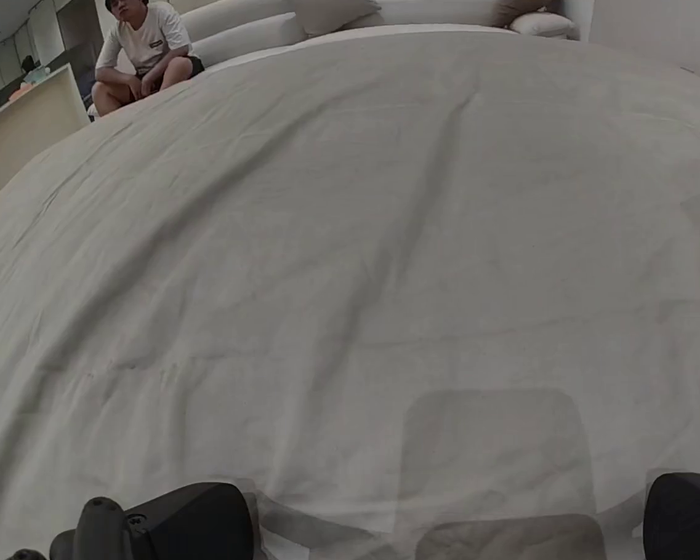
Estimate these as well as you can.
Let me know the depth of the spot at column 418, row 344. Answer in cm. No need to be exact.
It's roughly 11 centimetres from the lens.
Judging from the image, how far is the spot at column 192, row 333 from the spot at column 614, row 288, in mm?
Roughly 162 millimetres in a straight line.
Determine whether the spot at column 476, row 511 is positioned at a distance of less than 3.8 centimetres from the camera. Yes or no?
No.
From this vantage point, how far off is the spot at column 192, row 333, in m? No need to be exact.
That's 0.13 metres.
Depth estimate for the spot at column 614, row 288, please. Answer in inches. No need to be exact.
It's roughly 4 inches from the lens.
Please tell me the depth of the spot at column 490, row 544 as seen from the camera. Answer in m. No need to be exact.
I'd estimate 0.06 metres.
